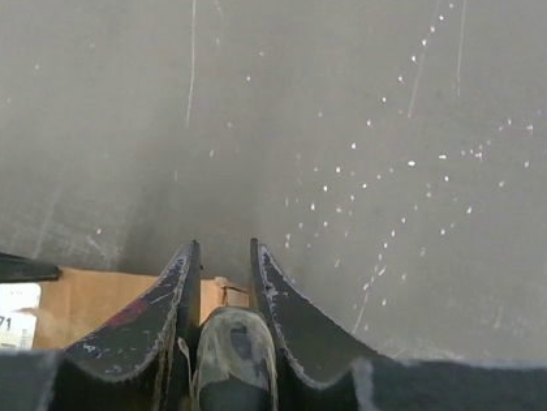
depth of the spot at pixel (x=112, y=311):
0.203 m
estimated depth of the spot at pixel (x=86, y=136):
0.299 m
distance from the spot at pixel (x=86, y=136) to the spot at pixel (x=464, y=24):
0.224 m
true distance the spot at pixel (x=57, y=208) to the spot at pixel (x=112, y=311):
0.117 m
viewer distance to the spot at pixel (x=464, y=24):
0.280 m
